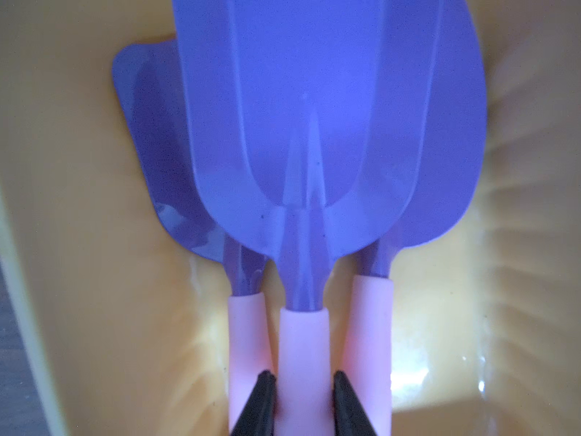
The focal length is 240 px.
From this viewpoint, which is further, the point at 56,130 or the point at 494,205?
the point at 494,205

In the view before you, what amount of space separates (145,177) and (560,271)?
16.2 cm

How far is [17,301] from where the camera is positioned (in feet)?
0.21

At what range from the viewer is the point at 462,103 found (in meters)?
0.10

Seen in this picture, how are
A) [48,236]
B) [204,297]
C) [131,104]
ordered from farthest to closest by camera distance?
[204,297] > [131,104] > [48,236]

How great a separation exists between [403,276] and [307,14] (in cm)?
10.5

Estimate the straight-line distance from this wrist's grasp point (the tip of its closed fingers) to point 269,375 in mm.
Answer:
13

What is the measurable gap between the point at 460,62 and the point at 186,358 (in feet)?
0.55

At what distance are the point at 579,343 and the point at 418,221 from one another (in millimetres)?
63

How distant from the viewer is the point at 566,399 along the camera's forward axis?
0.270 feet

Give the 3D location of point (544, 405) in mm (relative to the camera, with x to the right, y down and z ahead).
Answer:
(102, 70, 91)

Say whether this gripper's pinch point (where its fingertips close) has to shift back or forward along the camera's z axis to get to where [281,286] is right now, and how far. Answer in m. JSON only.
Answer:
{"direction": "forward", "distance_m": 0.027}

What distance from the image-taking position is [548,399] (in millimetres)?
89

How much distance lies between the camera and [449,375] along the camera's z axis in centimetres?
11.4

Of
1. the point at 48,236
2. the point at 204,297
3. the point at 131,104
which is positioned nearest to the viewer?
the point at 48,236

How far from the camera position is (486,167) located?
10.6 cm

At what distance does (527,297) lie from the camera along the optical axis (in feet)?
0.31

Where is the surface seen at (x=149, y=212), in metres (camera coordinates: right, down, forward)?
(-0.059, -0.002, 0.105)

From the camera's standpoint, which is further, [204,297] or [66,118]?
[204,297]

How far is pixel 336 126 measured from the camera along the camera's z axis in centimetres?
8.9

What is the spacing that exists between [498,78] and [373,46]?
0.06 meters

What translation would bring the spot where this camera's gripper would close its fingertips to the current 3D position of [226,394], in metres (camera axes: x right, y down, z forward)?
(-0.037, 0.033, 0.034)

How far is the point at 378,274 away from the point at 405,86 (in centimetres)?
6.9

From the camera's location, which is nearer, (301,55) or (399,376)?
(301,55)

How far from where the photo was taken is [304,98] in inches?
3.45

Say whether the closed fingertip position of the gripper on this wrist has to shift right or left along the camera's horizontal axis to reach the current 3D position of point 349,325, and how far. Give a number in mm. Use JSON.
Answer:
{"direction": "right", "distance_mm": 22}

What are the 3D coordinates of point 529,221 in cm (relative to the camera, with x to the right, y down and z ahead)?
(9.3, 0.1, 9.1)
